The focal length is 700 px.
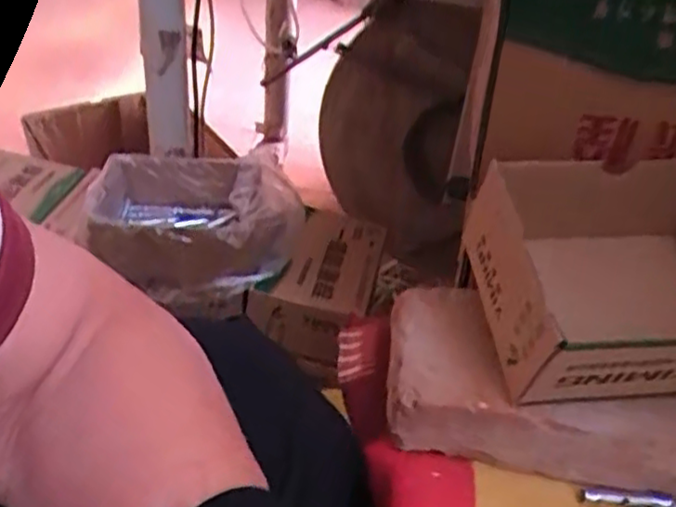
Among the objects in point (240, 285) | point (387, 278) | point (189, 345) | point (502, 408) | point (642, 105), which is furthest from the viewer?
point (387, 278)

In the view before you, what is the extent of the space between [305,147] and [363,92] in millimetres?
490

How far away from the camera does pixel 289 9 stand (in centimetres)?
130.8

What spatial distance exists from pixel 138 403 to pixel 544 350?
21.3cm

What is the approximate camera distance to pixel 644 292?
0.50 meters

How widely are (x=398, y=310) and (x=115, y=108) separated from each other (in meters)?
1.16

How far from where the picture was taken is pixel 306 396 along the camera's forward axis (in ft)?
2.46

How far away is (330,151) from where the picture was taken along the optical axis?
1.13m

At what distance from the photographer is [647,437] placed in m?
0.42

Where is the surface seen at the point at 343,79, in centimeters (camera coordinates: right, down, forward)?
(0.7, -25.5, 102.3)

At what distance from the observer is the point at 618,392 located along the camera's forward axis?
419 millimetres

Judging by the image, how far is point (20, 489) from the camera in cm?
30.3

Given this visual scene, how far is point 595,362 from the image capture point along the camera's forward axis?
37.8 cm

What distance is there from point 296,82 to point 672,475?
1.17 metres

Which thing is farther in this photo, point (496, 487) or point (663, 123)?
point (663, 123)

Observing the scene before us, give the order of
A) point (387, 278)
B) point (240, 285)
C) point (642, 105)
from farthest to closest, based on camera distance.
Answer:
point (387, 278), point (240, 285), point (642, 105)

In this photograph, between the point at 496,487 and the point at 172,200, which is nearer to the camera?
the point at 496,487

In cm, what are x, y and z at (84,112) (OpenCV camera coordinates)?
(-52.8, -29.4, 145.4)

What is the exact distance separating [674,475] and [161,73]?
31.12 inches

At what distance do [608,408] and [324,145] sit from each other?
2.604 feet

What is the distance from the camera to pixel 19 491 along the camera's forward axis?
0.30m

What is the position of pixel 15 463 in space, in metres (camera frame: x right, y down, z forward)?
(-0.139, 0.091, 0.301)
